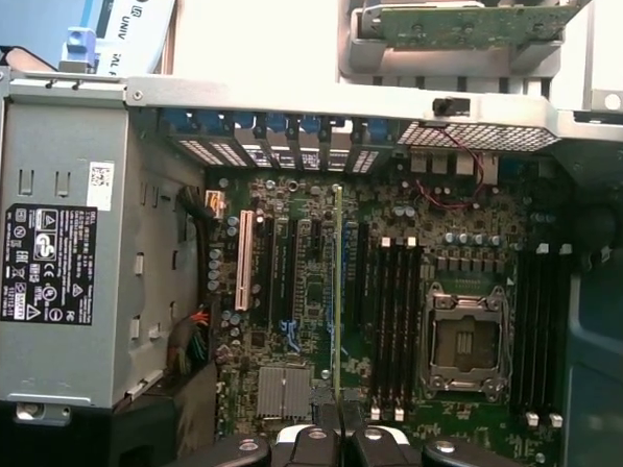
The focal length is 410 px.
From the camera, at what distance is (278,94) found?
0.217 metres

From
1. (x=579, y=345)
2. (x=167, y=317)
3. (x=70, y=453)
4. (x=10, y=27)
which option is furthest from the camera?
(x=10, y=27)

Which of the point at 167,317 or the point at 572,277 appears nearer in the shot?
the point at 167,317

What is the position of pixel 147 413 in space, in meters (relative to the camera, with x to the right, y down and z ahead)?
(-0.094, 0.104, 0.234)

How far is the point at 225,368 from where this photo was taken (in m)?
0.363

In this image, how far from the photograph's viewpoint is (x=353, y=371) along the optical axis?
0.360m

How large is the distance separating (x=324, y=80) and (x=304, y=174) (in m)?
0.095

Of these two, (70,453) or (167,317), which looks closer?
(70,453)

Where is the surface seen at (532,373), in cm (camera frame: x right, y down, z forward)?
(19.6, 12.4, 35.5)

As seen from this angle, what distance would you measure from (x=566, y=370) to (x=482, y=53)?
296mm

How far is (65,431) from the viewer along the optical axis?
21.8 cm

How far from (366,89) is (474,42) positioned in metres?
0.191

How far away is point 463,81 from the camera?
386 millimetres

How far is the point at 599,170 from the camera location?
280 millimetres

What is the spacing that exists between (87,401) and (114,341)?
0.035 meters

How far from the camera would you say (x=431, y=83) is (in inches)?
15.21

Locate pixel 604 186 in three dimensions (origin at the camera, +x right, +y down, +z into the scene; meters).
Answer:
(0.218, -0.035, 0.300)

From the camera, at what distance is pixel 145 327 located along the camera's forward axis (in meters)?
0.261

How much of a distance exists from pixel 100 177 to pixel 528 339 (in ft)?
1.167

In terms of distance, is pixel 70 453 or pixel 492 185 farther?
pixel 492 185

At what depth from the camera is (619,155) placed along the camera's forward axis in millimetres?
252

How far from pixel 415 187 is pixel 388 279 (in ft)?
0.280

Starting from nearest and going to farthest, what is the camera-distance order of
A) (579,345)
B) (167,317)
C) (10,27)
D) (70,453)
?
(70,453)
(167,317)
(579,345)
(10,27)
